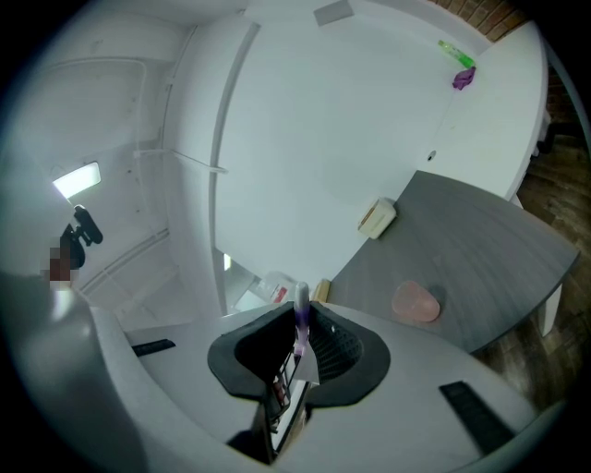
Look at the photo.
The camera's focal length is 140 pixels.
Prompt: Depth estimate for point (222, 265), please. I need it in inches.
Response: It's about 74 inches away.

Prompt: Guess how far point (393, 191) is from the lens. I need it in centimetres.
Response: It's about 64 centimetres away.

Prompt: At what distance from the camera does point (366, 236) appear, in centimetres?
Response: 82 centimetres or so.

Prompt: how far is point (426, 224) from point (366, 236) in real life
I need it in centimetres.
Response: It comes to 45 centimetres.

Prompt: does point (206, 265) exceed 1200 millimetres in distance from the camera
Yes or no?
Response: Yes

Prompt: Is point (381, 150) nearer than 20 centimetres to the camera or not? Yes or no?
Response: No

